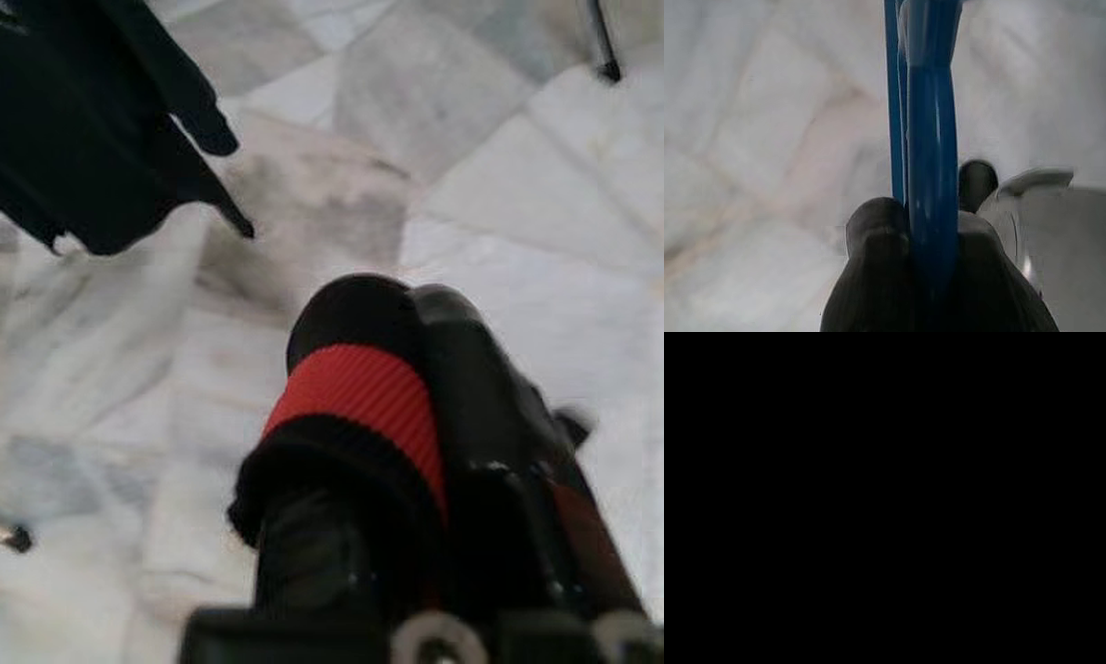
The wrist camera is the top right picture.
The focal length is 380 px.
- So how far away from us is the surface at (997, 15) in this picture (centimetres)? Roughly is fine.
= 61
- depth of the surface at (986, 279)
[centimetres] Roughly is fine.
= 6
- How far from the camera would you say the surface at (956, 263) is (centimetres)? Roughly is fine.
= 7
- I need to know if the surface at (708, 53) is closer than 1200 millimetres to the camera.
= yes
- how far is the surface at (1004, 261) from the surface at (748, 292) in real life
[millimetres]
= 693
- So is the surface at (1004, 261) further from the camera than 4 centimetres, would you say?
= yes
